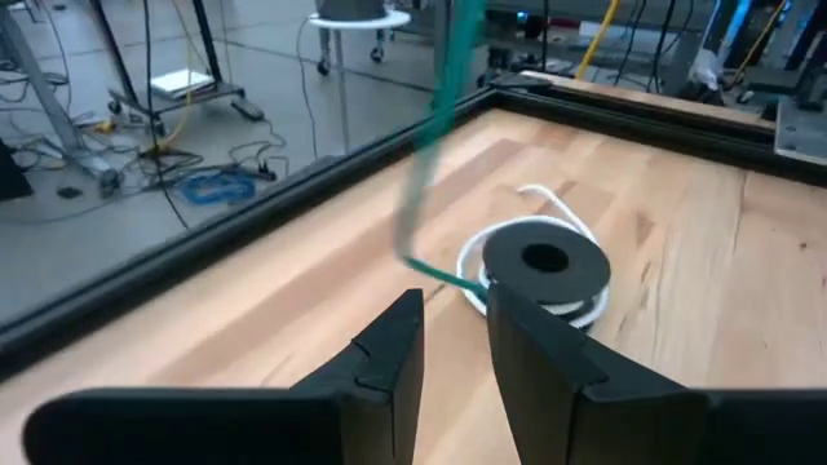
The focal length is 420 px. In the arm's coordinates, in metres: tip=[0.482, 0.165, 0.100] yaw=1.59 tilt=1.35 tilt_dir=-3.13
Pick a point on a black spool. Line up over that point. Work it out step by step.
Black spool: pixel (544, 260)
Spot straight below the gripper: below the picture
Error right in the picture ≈ 0.065 m
Error up in the picture ≈ 0.113 m
Picture right, in the arm's axes = (cos(yaw), sin(yaw)) = (cos(1.59), sin(1.59)) = (-0.019, 1.000)
Picture up, in the arm's axes = (-sin(yaw), cos(yaw)) = (-1.000, -0.019)
Move = error right * picture right + error up * picture up = 0.065 * (-0.019, 1.000) + 0.113 * (-1.000, -0.019) = (-0.114, 0.063) m
Target = tip + move = (0.482, 0.165) + (-0.114, 0.063) = (0.368, 0.228) m
Length of the move = sqrt((-0.114)^2 + 0.063^2) = 0.130 m
Already lined up (within 0.02 m)? 0.130 >= 0.02, so no
